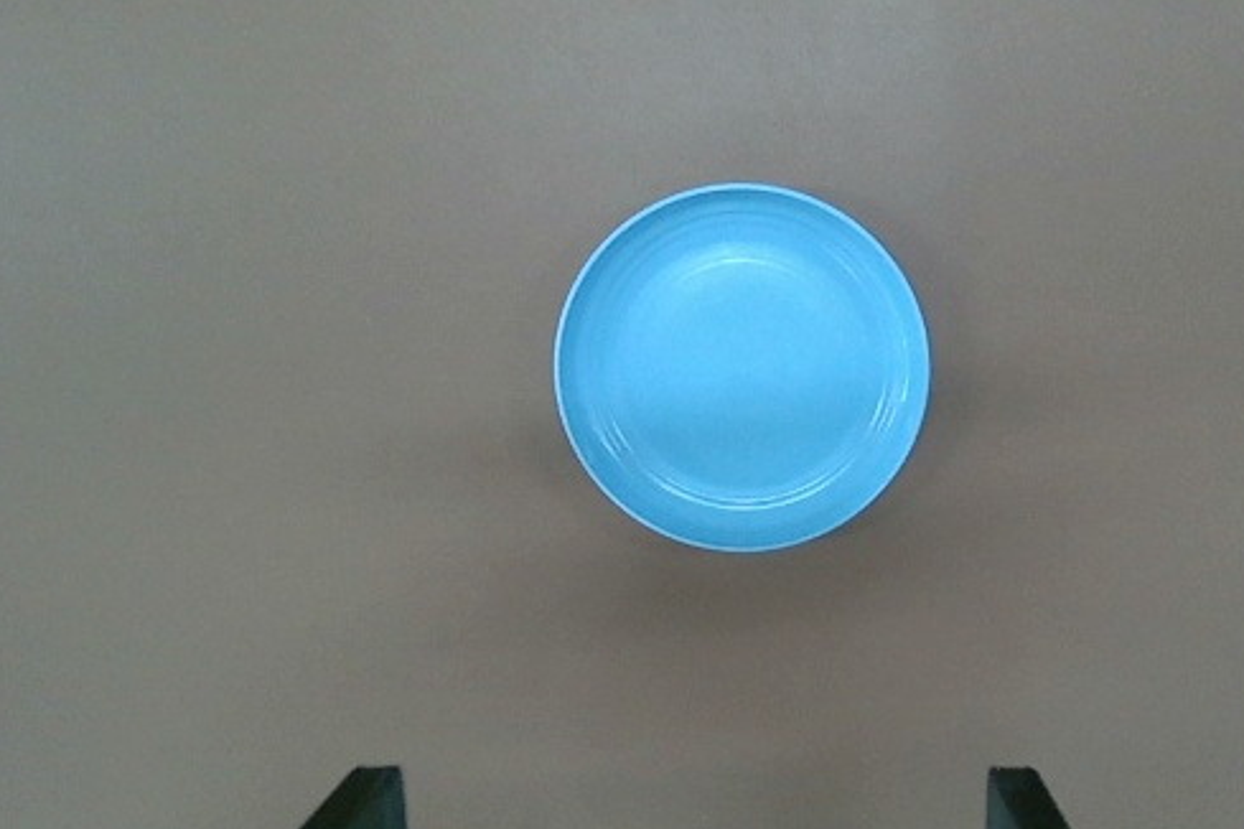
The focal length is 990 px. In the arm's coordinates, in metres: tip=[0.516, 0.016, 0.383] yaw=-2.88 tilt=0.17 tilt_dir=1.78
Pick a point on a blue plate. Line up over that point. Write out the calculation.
Blue plate: pixel (744, 339)
Going straight down, the gripper lands at: (747, 351)
Offset right in the picture ≈ -0.001 m
Offset up in the picture ≈ 0.008 m
Picture right, in the arm's axes = (cos(yaw), sin(yaw)) = (cos(-2.88), sin(-2.88)) = (-0.966, -0.259)
Picture up, in the arm's axes = (-sin(yaw), cos(yaw)) = (0.259, -0.966)
Move = offset right × picture right + offset up × picture up = -0.001 × (-0.966, -0.259) + 0.008 × (0.259, -0.966) = (0.003, -0.007) m
Goal = tip + move = (0.516, 0.016) + (0.003, -0.007) = (0.519, 0.009) m
Distance to move = √(0.003² + (-0.007)²) = 0.008 m
Lined up to begin with (within 0.02 m)? 0.008 < 0.02, so yes
